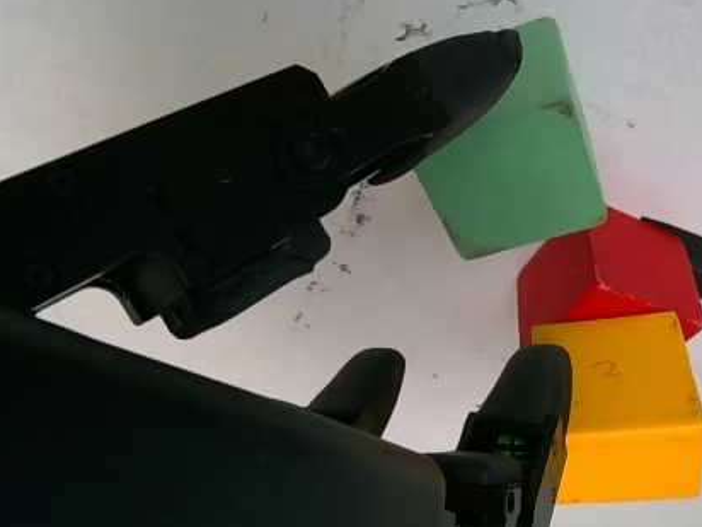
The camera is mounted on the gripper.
| est. distance the surface at (372, 31) to the surface at (614, 336) (inches) | 5 |
| sensor-to-surface at (650, 478) distance (inches) | 8 |
| 3D dist the surface at (241, 328) to the surface at (650, 478) (inches) | 8 |
| distance from camera to the surface at (241, 328) (inches) | 13 |
